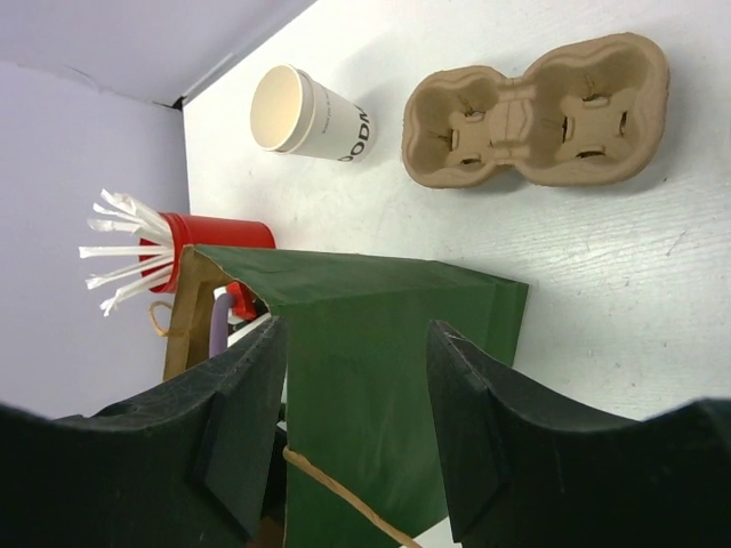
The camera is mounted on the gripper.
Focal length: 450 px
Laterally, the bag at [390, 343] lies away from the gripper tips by 2 cm to the right.
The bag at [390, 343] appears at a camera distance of 25 cm.
